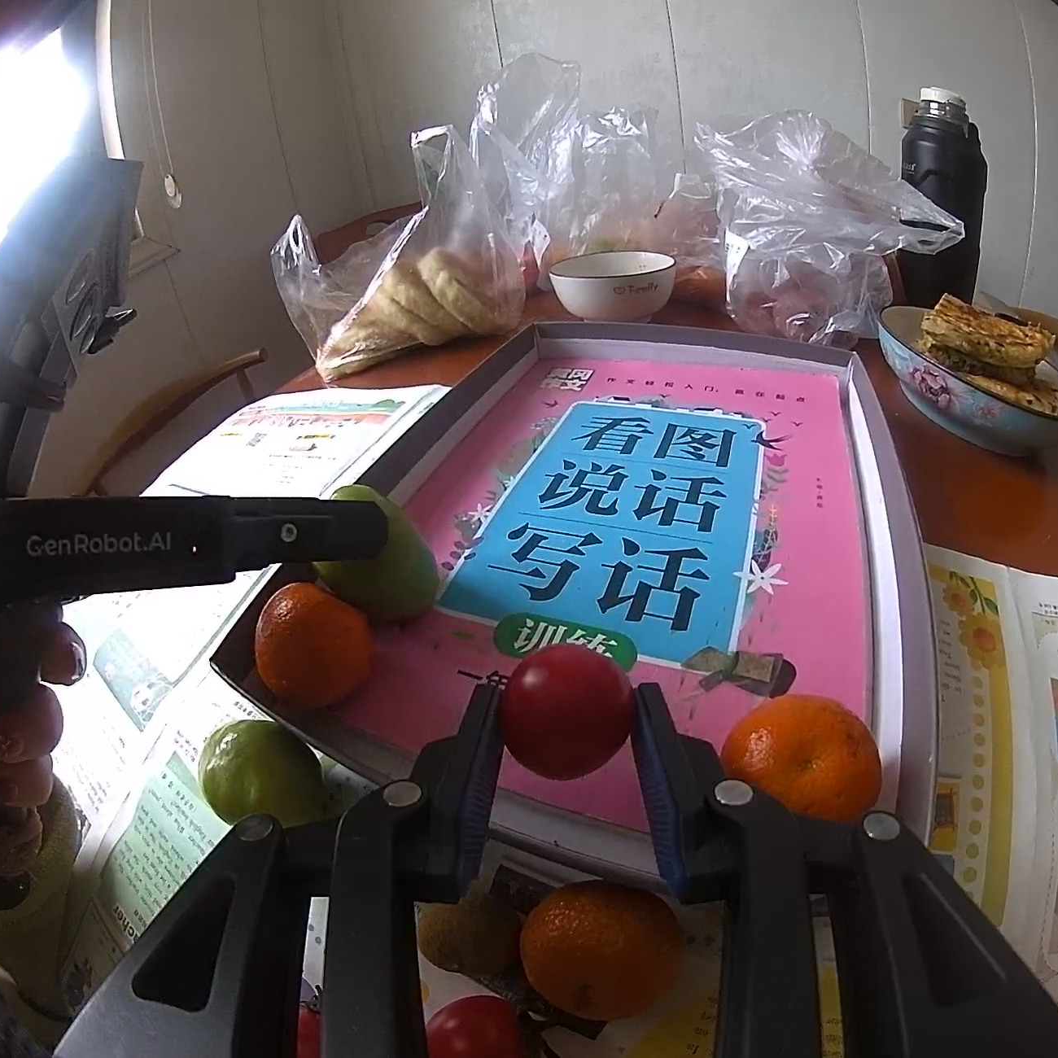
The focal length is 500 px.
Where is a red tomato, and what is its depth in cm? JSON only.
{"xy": [568, 710], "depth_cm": 10.4}
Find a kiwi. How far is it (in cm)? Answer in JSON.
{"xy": [472, 929], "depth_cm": 9.8}
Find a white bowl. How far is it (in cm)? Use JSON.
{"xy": [613, 283], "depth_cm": 35.4}
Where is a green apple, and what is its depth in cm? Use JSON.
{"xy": [260, 774], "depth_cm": 11.7}
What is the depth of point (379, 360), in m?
0.430
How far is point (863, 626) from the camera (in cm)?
16.0
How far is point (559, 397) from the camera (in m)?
0.301
